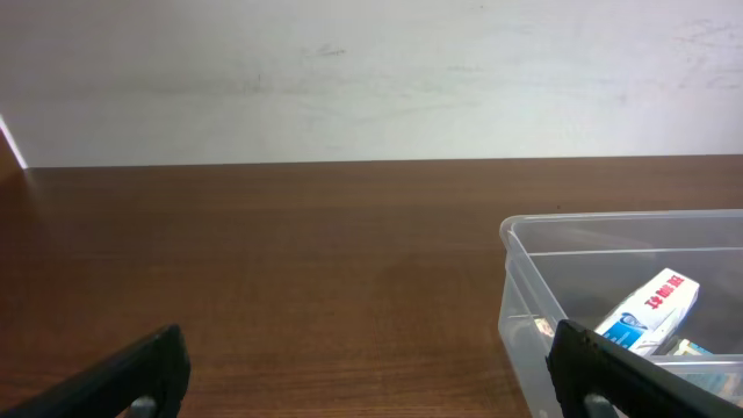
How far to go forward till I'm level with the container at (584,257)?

0.178 meters

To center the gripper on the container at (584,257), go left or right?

right

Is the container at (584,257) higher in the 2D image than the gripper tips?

yes

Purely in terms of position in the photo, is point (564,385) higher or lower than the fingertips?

lower

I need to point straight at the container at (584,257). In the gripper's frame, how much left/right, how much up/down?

right by 0.167 meters and down by 0.091 meters

